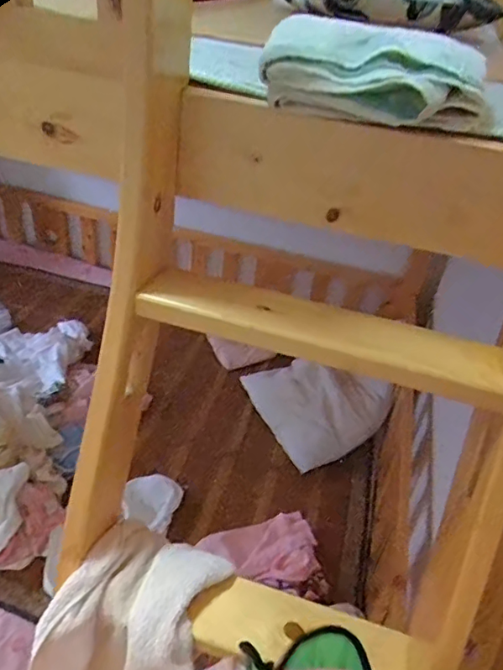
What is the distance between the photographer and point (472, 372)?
0.429 meters

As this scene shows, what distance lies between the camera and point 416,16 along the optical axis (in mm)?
956

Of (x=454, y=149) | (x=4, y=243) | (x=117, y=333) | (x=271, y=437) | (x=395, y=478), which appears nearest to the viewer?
(x=454, y=149)

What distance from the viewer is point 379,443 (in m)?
1.369

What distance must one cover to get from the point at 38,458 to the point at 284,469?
2.141 feet

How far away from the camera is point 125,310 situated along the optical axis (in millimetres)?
470

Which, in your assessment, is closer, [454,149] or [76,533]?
[454,149]

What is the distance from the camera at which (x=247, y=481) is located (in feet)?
4.995

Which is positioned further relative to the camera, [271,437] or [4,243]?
[4,243]

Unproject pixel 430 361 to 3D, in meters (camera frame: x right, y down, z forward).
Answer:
(0.147, 0.022, 0.436)

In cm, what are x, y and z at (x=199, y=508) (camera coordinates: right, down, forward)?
(-15.0, 50.0, 152.8)

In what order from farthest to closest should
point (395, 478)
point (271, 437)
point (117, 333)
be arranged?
point (271, 437), point (395, 478), point (117, 333)

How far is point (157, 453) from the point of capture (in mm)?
1554

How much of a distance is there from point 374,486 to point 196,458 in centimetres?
51.5

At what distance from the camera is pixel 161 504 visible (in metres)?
1.265

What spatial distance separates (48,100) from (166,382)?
1.159 metres

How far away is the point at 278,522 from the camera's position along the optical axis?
1292 millimetres

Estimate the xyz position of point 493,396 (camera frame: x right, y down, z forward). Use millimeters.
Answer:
(193, 49, 423)

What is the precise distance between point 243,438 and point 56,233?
1070mm

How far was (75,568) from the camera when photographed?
0.516 m

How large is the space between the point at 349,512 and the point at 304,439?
0.223 m

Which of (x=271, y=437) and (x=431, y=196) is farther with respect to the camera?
(x=271, y=437)

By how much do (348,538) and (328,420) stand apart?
0.305 m
